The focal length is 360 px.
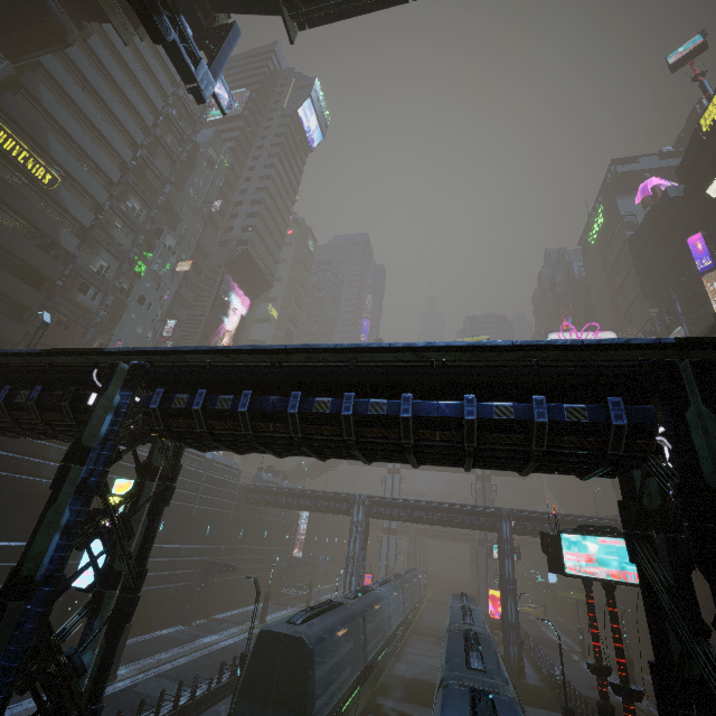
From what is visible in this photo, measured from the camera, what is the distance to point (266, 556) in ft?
143

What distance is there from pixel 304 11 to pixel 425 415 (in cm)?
1941

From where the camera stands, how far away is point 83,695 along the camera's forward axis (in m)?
8.69

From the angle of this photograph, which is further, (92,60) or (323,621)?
(92,60)

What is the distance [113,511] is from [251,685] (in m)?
8.49

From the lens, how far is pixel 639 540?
25.9ft

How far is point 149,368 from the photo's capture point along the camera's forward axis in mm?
9969

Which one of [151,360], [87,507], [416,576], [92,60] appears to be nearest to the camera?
[87,507]

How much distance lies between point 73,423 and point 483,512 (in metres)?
32.2

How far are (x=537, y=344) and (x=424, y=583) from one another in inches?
2355

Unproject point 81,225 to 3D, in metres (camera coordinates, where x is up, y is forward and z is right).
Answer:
(11.83, 31.95, -24.71)

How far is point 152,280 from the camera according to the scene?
4288 cm

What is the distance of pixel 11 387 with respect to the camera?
11.2 meters

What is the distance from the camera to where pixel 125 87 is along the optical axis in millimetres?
36094

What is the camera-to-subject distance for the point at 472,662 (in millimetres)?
11727

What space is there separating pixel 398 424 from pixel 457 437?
4.20 ft

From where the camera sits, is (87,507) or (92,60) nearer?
(87,507)

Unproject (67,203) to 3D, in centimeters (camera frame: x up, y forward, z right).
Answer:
(1325, 3061, -2482)

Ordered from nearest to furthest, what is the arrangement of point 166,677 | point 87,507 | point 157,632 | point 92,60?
point 87,507, point 166,677, point 157,632, point 92,60

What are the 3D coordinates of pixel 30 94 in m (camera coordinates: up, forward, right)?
(20.70, 28.12, -25.71)

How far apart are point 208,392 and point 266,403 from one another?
178 centimetres

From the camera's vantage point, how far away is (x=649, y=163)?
7200cm

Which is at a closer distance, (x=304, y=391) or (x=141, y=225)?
(x=304, y=391)
